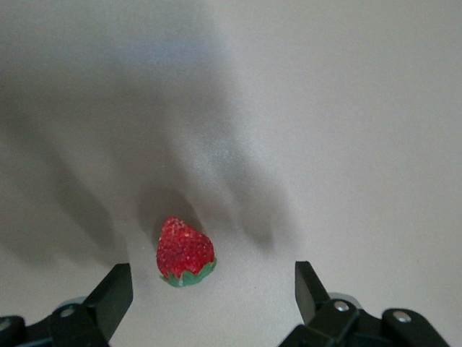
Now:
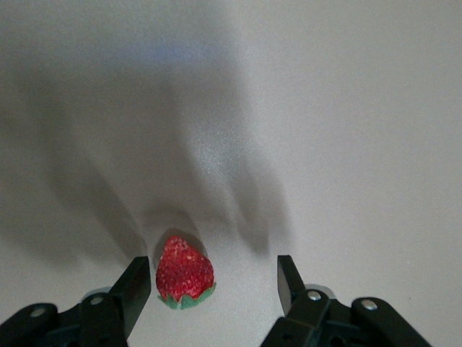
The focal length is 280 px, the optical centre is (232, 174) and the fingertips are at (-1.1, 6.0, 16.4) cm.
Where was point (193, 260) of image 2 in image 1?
[190, 237]
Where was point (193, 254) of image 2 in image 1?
[190, 231]
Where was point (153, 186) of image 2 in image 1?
[144, 172]
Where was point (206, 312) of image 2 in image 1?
[212, 291]
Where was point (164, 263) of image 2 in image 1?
[162, 243]
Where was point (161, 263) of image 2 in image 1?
[160, 244]
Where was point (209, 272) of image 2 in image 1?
[209, 248]
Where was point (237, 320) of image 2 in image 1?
[245, 297]
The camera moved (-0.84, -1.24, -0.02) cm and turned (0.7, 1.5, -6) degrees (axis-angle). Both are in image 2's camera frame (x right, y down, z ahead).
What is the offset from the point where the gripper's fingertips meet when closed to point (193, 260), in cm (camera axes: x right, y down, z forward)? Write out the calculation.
Match in image 1: (190, 237)
Lens distortion: small
Corrected for the turn = (190, 237) rotated by (-0.7, -1.5, 6) degrees = (176, 236)
Shift in y = 236 - 260 = -24 px
Pixels from centre = 236 - 174 = 62 px
Depth = (focal length * move down - pixels from centre * move ahead) / shift = (280 * (-1.24) - 62 * (-0.02)) / (-24) = (-347.2 - (-1.24)) / (-24) = -345.96 / (-24) = 14.4 cm
Right of the camera = (x - centre x) * depth / focal length = (193 - 232) * 14.4 / 280 = -2.0 cm
Down from the camera = (y - centre y) * depth / focal length = (260 - 174) * 14.4 / 280 = 4.4 cm
From the fingertips = (right, down, depth) - fingertips = (-2.0, 4.4, 14.4) - (-1.1, 6.0, 16.4) = (-0.9, -1.6, -2.0) cm
Between the fingers? maybe
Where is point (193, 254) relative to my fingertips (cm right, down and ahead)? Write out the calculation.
Match in image 1: (190, 231)
Lens distortion: small
Corrected for the turn = (190, 231) rotated by (-0.7, -1.5, 6) degrees = (176, 230)
Shift in y = 230 - 254 = -24 px
Pixels from centre = 230 - 174 = 56 px
Depth = (focal length * move down - pixels from centre * move ahead) / shift = (280 * (-1.24) - 56 * (-0.02)) / (-24) = (-347.2 - (-1.12)) / (-24) = -346.08 / (-24) = 14.4 cm
Right of the camera = (x - centre x) * depth / focal length = (193 - 232) * 14.4 / 280 = -2.0 cm
Down from the camera = (y - centre y) * depth / focal length = (254 - 174) * 14.4 / 280 = 4.1 cm
From the fingertips = (right, down, depth) - fingertips = (-2.0, 4.1, 14.4) - (-1.1, 6.0, 16.4) = (-0.9, -1.9, -2.0) cm
Between the fingers? no
